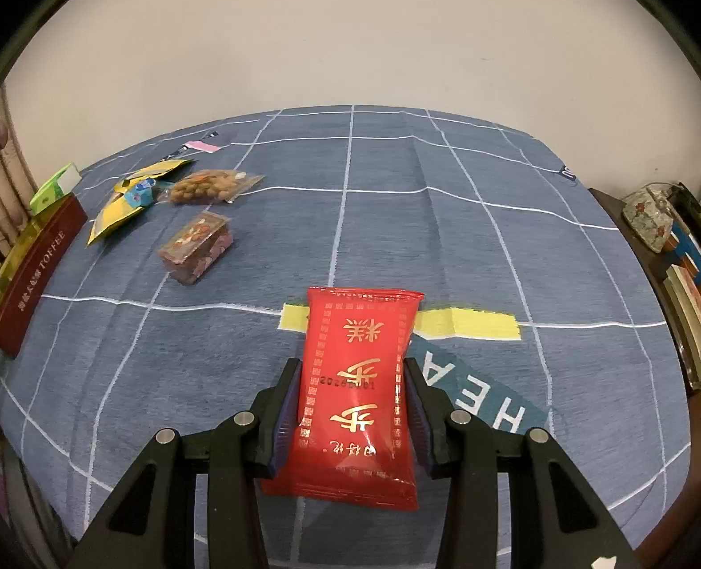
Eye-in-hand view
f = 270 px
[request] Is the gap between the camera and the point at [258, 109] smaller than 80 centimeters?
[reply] Yep
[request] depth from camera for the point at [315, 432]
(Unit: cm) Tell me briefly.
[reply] Maybe 9.3 centimeters.
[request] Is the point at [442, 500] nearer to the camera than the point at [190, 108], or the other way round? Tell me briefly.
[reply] It's the point at [442, 500].
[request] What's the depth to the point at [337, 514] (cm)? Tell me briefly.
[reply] 8.4 centimeters, roughly.
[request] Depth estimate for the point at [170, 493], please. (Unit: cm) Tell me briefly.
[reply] Maybe 4.1 centimeters.
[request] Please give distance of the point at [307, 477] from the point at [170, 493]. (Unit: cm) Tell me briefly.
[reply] Best guess: 5.6 centimeters.
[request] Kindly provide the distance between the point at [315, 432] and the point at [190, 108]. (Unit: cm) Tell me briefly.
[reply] Best guess: 59.9 centimeters.
